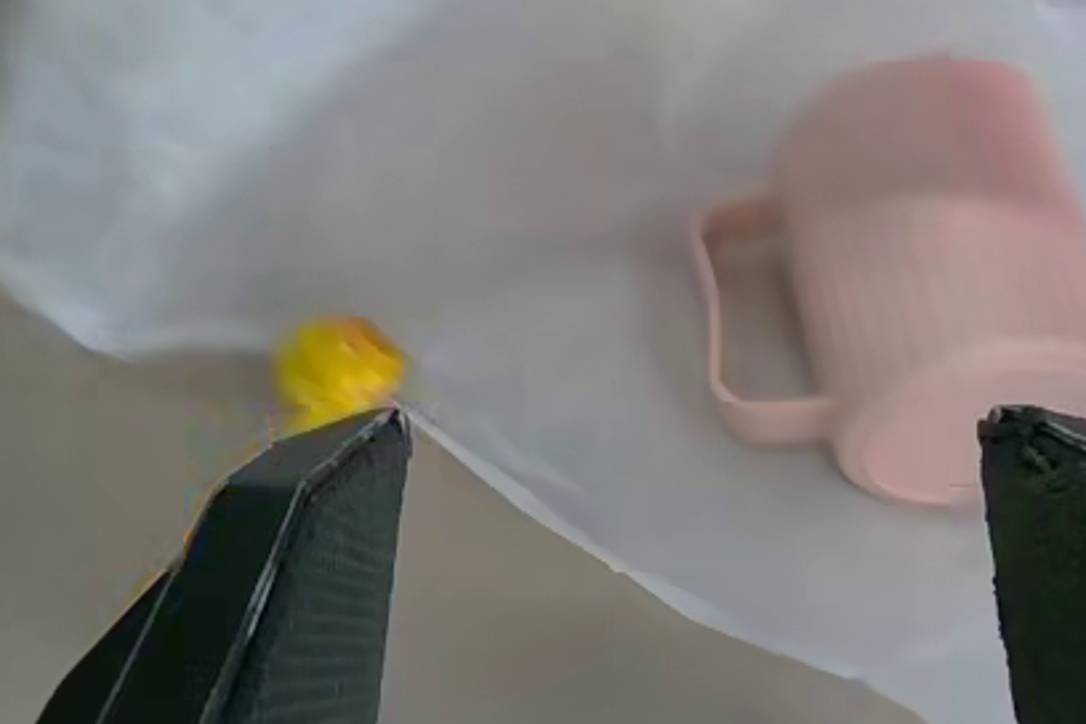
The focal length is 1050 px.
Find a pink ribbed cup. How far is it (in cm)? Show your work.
Pixel: (948, 280)
Edges: (711, 360), (1085, 220)
Size in pixels = √((1085 - 711)² + (360 - 220)²) = 399 px
Real size ≈ 9.4 cm
Depth = focal length × real size / size in pixels = 1050 × 9.4 / 399 = 24.7 cm
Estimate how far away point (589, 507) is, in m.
0.24
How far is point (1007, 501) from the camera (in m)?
0.09
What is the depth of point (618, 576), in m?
0.23
